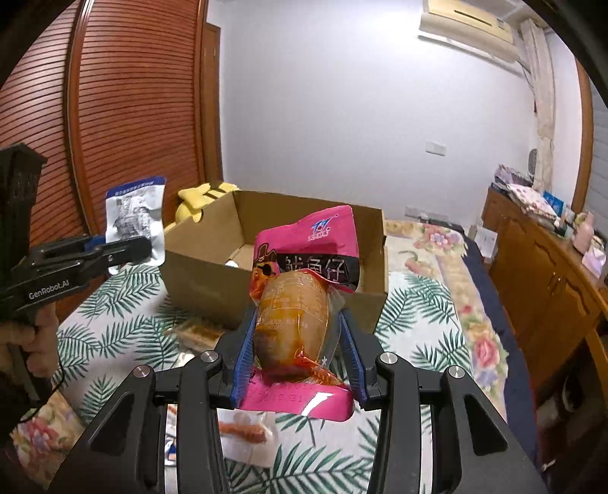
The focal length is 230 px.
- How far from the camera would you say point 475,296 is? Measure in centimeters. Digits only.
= 72.5
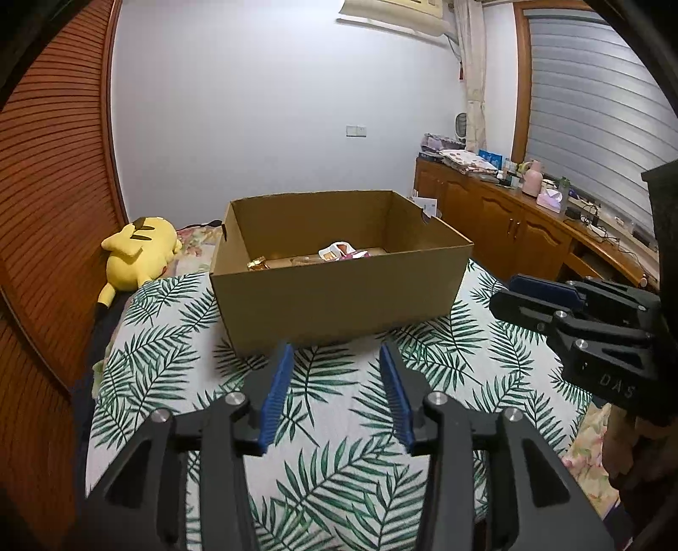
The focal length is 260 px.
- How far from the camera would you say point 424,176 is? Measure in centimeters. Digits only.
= 205.3
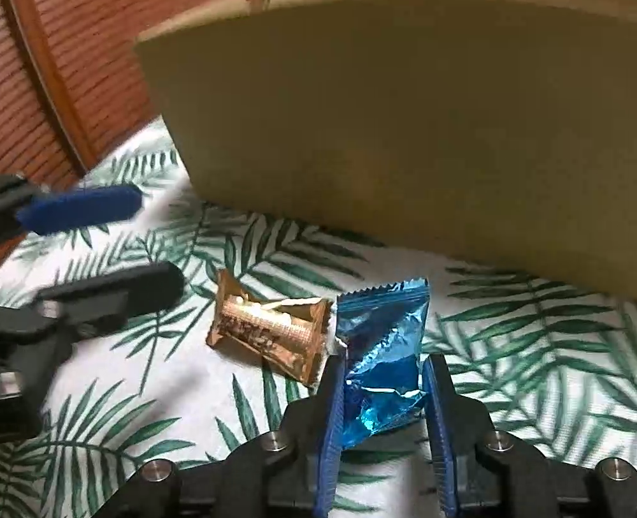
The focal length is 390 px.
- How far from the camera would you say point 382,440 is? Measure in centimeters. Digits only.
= 12.9
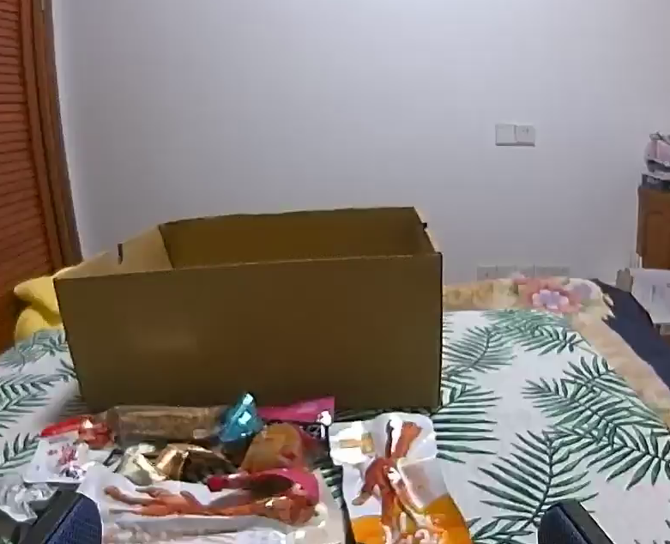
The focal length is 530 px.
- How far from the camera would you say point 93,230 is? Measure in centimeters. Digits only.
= 230.4
